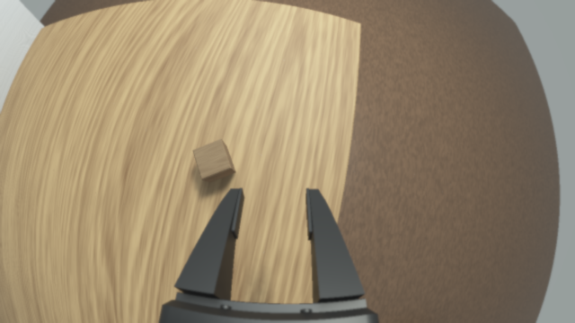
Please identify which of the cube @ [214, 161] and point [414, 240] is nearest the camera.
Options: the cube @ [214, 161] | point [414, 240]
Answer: the cube @ [214, 161]
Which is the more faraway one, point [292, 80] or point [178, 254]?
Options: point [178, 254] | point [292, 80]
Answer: point [292, 80]
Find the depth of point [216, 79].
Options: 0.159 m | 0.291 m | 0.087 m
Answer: 0.291 m
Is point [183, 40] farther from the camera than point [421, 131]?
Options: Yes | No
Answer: No
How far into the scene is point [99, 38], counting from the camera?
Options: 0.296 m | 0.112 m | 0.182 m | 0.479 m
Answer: 0.296 m
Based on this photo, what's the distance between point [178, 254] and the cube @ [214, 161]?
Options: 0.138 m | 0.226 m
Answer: 0.138 m
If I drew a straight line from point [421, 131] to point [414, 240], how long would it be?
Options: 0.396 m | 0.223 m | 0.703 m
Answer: 0.703 m
